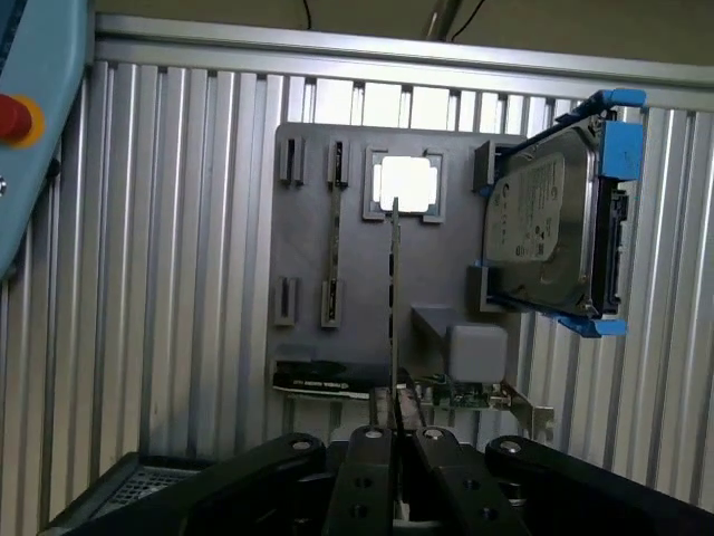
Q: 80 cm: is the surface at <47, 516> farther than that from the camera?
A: no
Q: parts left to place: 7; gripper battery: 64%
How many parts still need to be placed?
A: There are 7 parts left to place.
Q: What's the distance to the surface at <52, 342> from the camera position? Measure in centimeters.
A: 35.9
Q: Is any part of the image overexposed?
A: Yes, a bright white patch near the top centre.
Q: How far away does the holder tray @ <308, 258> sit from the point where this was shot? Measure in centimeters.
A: 35.5
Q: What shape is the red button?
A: The red button looks round.
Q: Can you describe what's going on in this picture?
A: A black gripper reaches in from the bottom, with a thin upright piece between its jaws, over a grey plate fitted with small holders. A hard drive in a blue frame sits on the right side of the plate, and other computer-like parts rest on it. Everything lies on a ridged silver metal surface, with part of a pale blue device with a red button at the upper left.
